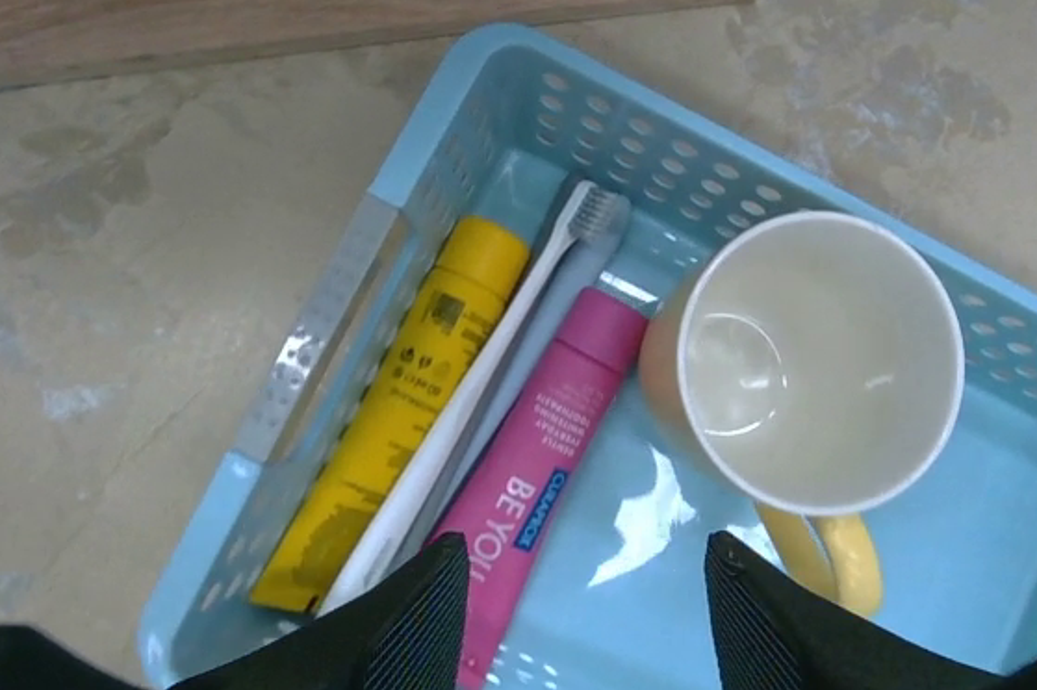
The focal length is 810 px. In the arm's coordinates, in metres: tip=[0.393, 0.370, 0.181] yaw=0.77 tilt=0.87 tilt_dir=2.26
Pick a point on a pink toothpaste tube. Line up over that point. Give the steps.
Pink toothpaste tube: at (507, 501)
Spot straight below the gripper: (554, 498)
Gap right in the picture ≈ -0.016 m
Gap up in the picture ≈ -0.001 m
Picture right, in the arm's axes = (cos(yaw), sin(yaw)) = (cos(0.77), sin(0.77)) = (0.718, 0.696)
Picture up, in the arm's axes = (-sin(yaw), cos(yaw)) = (-0.696, 0.718)
Move = gap right × picture right + gap up × picture up = -0.016 × (0.718, 0.696) + (-0.001) × (-0.696, 0.718) = (-0.011, -0.012) m
Goal = tip + move = (0.393, 0.370) + (-0.011, -0.012) = (0.382, 0.358) m
Distance to move = √((-0.011)² + (-0.012)²) = 0.016 m
Lined up already (within 0.02 m)? 0.016 < 0.02, so yes
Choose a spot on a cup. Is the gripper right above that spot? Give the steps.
Cup: at (802, 347)
Spot straight below the gripper: (554, 498)
Gap right in the picture ≈ 0.080 m
Gap up in the picture ≈ 0.049 m
Picture right, in the arm's axes = (cos(yaw), sin(yaw)) = (cos(0.77), sin(0.77)) = (0.718, 0.696)
Picture up, in the arm's axes = (-sin(yaw), cos(yaw)) = (-0.696, 0.718)
Move = gap right × picture right + gap up × picture up = 0.080 × (0.718, 0.696) + 0.049 × (-0.696, 0.718) = (0.023, 0.091) m
Goal = tip + move = (0.393, 0.370) + (0.023, 0.091) = (0.416, 0.461) m
Distance to move = √(0.023² + 0.091²) = 0.094 m
Lined up (within 0.02 m)? 0.094 ≥ 0.02, so no
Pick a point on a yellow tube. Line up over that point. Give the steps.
Yellow tube: at (457, 306)
Spot straight below the gripper: (554, 498)
Gap right in the picture ≈ -0.033 m
Gap up in the picture ≈ 0.065 m
Picture right, in the arm's axes = (cos(yaw), sin(yaw)) = (cos(0.77), sin(0.77)) = (0.718, 0.696)
Picture up, in the arm's axes = (-sin(yaw), cos(yaw)) = (-0.696, 0.718)
Move = gap right × picture right + gap up × picture up = -0.033 × (0.718, 0.696) + 0.065 × (-0.696, 0.718) = (-0.069, 0.024) m
Goal = tip + move = (0.393, 0.370) + (-0.069, 0.024) = (0.324, 0.394) m
Distance to move = √((-0.069)² + 0.024²) = 0.073 m
Lined up already (within 0.02 m)? 0.073 ≥ 0.02, so no
